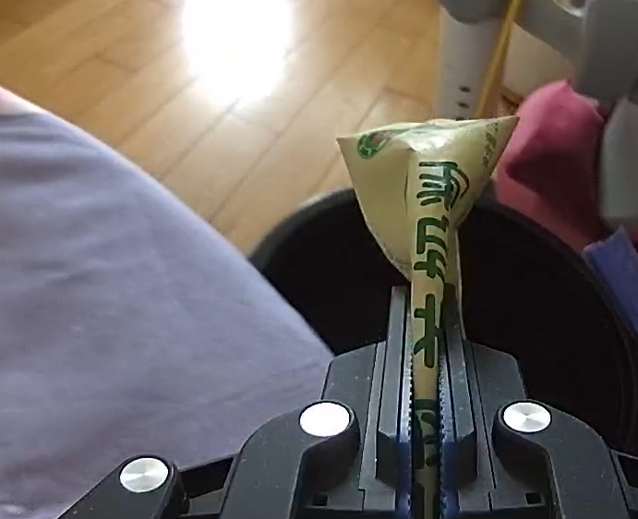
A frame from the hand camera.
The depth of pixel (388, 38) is 1.41 m.
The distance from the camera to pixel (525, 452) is 0.07 m.
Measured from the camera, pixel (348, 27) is 1.42 m away.
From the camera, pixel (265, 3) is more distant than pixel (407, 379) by 1.33 m.
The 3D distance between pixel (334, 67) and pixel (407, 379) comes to 1.28 m.
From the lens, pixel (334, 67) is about 1.28 m away.
